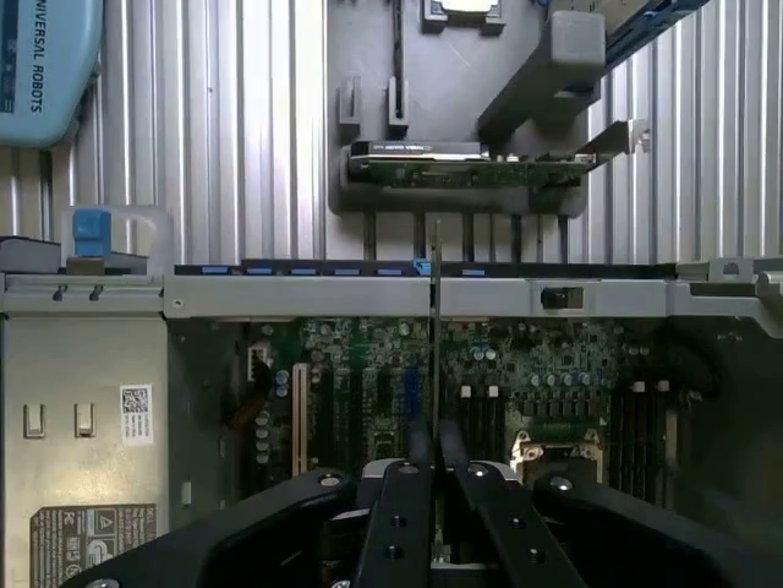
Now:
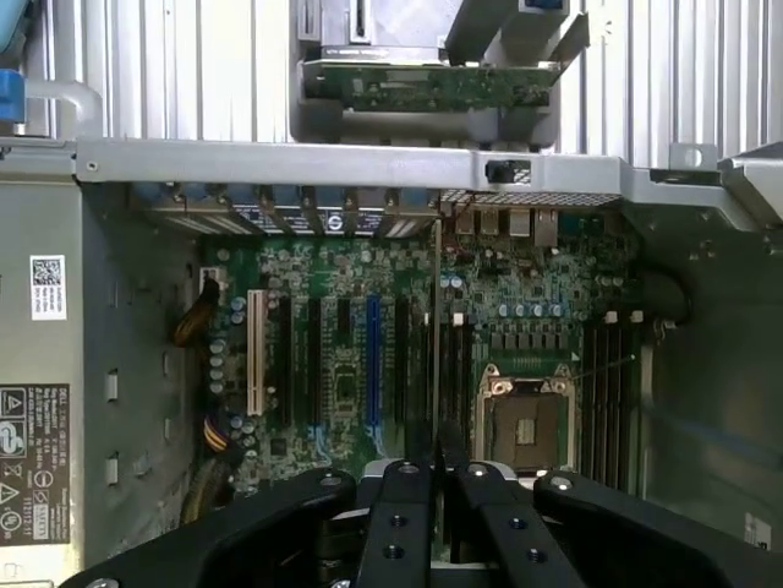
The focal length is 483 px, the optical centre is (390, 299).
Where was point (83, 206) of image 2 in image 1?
[168, 337]
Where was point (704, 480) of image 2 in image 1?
hidden
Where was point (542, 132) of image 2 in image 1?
[571, 205]
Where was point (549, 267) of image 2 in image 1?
[579, 337]
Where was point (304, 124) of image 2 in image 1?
[343, 201]
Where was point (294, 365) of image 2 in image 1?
[335, 435]
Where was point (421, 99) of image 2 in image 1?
[458, 182]
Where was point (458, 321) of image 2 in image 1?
[493, 393]
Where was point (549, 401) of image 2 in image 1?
[578, 464]
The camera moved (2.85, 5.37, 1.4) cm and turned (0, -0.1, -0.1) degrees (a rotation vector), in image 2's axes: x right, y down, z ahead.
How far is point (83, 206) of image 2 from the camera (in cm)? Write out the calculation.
In image 1: (168, 337)
Lens distortion: small
Without the rotation = (168, 337) rotated by (0, 0.1, 0.1) degrees = (169, 337)
Shift in y = 337 - 206 = 131 px
Pixels from centre = 337 - 299 = 38 px
Depth = (focal length * move down - pixels from centre * move ahead) / shift = (483 * 5.37 - 38 * 1.4) / 131 = (2593.71 - 53.2) / 131 = 2540.51 / 131 = 19.4 cm
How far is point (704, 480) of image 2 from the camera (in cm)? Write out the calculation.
In image 1: hidden, so can't triangulate
Estimated depth: about 31.2 cm
